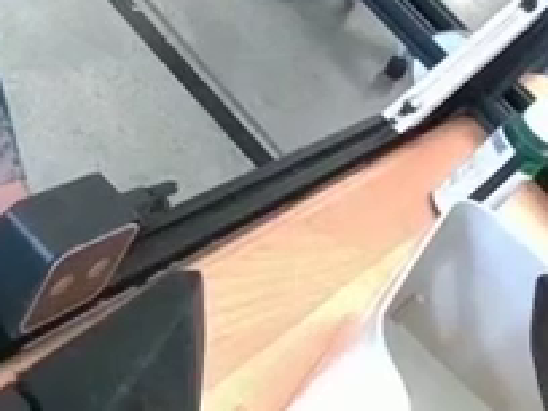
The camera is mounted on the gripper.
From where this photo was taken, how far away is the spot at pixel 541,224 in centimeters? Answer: 61.5
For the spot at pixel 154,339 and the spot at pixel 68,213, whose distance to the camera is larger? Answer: spot at pixel 68,213
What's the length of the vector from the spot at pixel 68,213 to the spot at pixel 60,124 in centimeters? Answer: 139.3
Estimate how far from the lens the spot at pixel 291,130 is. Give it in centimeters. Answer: 204.8
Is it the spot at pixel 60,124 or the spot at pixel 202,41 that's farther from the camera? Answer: spot at pixel 202,41
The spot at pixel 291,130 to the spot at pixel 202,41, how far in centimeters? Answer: 30.9
